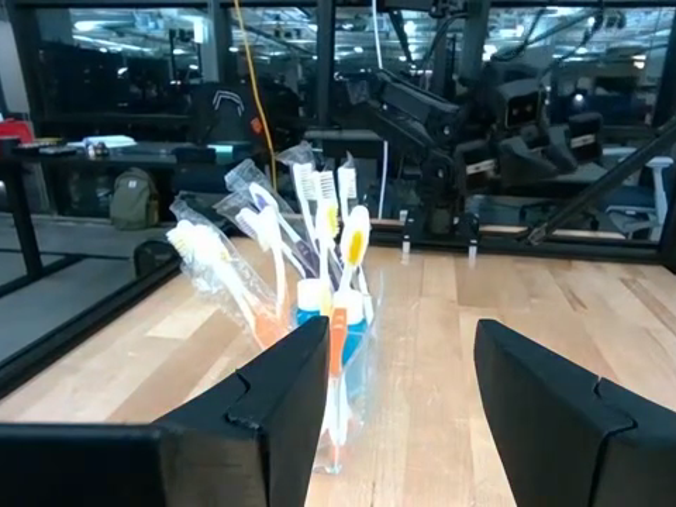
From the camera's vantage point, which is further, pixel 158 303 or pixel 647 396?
pixel 158 303

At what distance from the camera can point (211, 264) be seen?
26.0 cm

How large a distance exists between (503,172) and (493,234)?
23.8 centimetres

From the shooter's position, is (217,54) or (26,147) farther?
(217,54)

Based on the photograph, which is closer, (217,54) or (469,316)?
(469,316)

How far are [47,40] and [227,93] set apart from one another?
162.2 centimetres

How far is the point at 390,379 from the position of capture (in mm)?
410

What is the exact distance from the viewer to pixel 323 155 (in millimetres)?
1217

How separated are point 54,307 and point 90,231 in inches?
57.57

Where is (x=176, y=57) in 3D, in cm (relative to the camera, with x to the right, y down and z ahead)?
(-121.5, -148.6, 350.0)

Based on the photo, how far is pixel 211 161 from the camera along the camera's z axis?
7.022ft

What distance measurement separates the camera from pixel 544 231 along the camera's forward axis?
0.716m

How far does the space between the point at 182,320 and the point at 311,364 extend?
1.547 feet

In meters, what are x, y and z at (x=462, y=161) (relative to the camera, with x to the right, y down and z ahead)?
(0.155, -0.114, 0.559)

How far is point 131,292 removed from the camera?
0.559 metres

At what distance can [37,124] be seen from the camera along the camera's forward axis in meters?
3.780

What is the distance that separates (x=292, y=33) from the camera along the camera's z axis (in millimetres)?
3426
